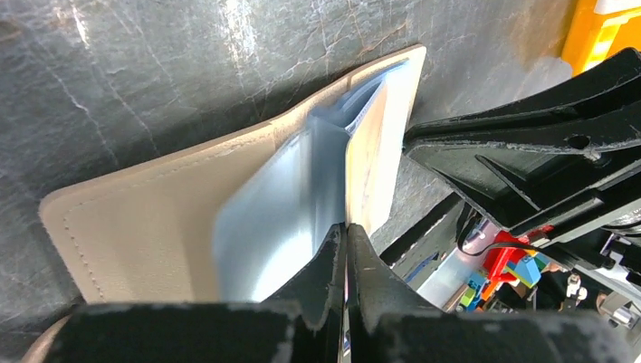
Comparing the surface at (106, 117) with the surface at (182, 251), the object at greater depth is the surface at (182, 251).
Comparing the surface at (239, 4) and the surface at (559, 259), the smaller distance from the camera belongs to the surface at (239, 4).
The vector from the surface at (559, 259) to the surface at (182, 251) has a length of 446 mm.
The depth at the surface at (15, 33) is 73 mm.
In this image, the depth of the surface at (540, 265) is roughly 833 mm.
